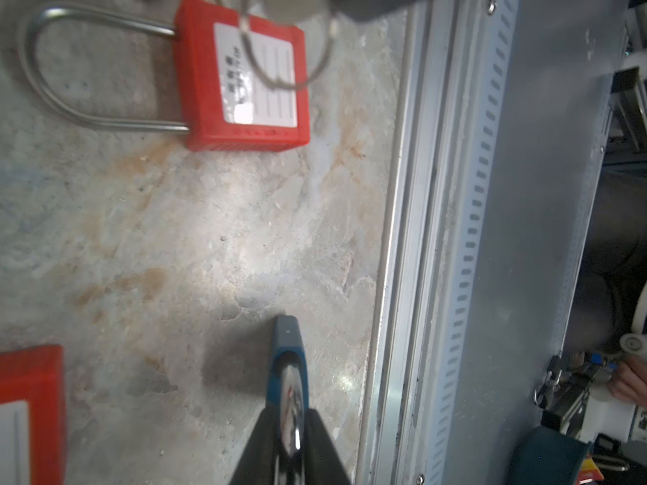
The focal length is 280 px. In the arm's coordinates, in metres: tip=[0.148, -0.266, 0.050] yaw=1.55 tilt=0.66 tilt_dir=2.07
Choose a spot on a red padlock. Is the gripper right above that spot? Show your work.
Red padlock: at (238, 115)
Spot straight below the gripper: (233, 364)
Offset right in the picture: about -0.005 m
Offset up in the picture: about 0.096 m
Picture right, in the arm's axes = (cos(yaw), sin(yaw)) = (cos(1.55), sin(1.55)) = (0.021, 1.000)
Picture up, in the arm's axes = (-sin(yaw), cos(yaw)) = (-1.000, 0.021)
Move = offset right * picture right + offset up * picture up = -0.005 * (0.021, 1.000) + 0.096 * (-1.000, 0.021) = (-0.096, -0.003) m
New position = tip + move = (0.148, -0.266) + (-0.096, -0.003) = (0.052, -0.269) m
Distance to move = sqrt((-0.096)^2 + (-0.003)^2) = 0.096 m
Lined up (within 0.02 m)? 0.096 >= 0.02, so no
